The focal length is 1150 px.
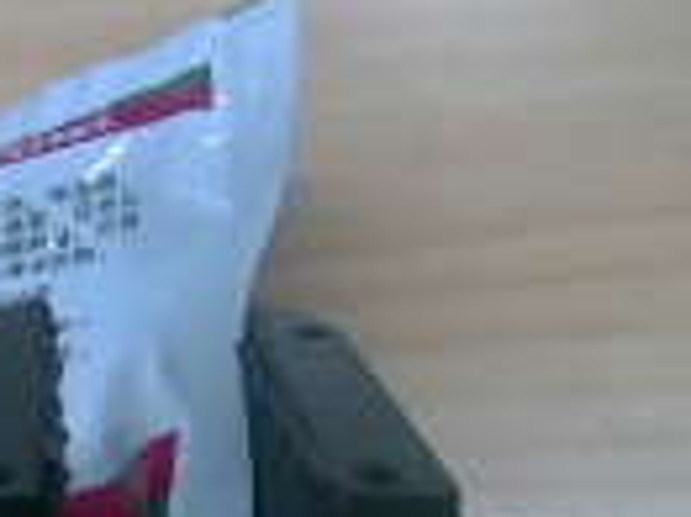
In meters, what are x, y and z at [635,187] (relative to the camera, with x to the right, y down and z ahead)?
(0.034, -0.009, 0.157)

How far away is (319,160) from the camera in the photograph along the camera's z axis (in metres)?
0.161

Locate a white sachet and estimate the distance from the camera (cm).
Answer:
(155, 282), 10.7 cm

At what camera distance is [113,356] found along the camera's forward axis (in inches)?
4.05

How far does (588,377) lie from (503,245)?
2.0 cm

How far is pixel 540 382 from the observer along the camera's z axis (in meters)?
0.141

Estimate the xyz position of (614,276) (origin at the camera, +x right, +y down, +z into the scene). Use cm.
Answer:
(3.0, 0.2, 14.9)

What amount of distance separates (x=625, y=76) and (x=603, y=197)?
21 millimetres

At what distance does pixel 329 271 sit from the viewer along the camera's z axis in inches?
5.91

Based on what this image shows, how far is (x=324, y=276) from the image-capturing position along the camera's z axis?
15.0 cm

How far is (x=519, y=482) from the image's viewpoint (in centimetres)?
13.3

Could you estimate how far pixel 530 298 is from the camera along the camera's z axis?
14.8 cm

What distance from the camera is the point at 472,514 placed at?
131 millimetres
